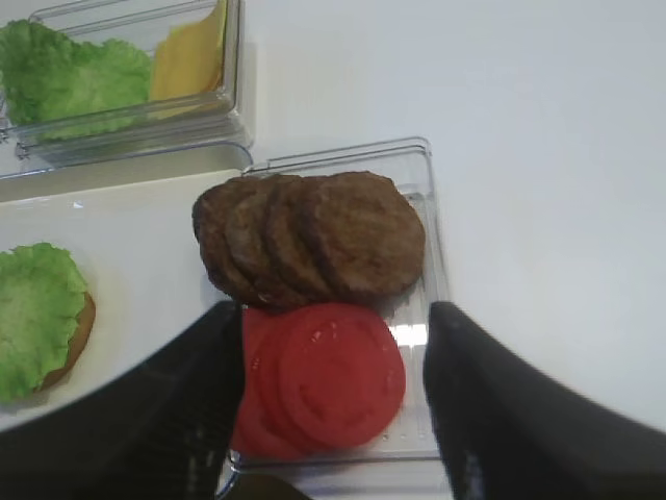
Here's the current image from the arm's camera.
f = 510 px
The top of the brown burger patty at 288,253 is 2.9 inches above the tabletop.
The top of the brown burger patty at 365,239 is 2.7 inches above the tabletop.
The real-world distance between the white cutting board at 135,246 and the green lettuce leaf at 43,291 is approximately 2.8 inches.
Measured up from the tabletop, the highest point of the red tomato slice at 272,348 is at 2.3 inches.
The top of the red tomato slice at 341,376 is 2.2 inches above the tabletop.
